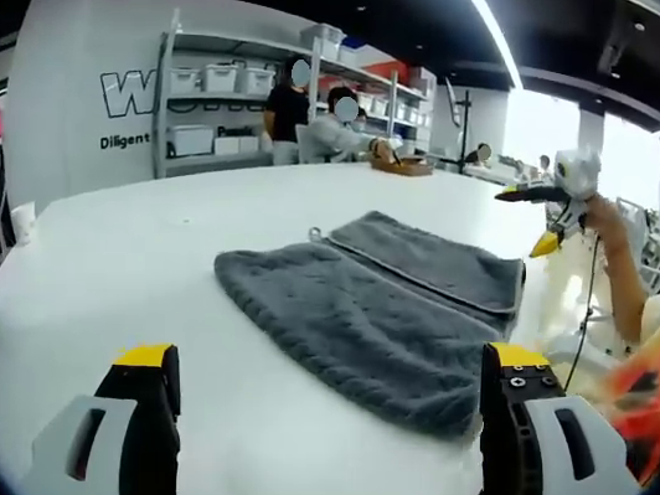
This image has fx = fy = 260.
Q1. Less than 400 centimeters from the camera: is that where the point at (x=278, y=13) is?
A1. yes

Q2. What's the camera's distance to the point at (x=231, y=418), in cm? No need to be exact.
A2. The camera is separated from the point at (x=231, y=418) by 15 centimeters.

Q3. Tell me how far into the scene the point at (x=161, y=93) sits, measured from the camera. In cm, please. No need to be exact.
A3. The point at (x=161, y=93) sits 143 centimeters from the camera.

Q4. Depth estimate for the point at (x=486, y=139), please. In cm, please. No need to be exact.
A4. The camera is separated from the point at (x=486, y=139) by 461 centimeters.

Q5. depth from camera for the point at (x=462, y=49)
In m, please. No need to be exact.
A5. From the viewpoint of this photo, the point at (x=462, y=49) is 3.15 meters away.

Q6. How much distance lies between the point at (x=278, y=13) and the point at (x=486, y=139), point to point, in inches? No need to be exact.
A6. The real-world distance between the point at (x=278, y=13) and the point at (x=486, y=139) is approximately 186 inches.

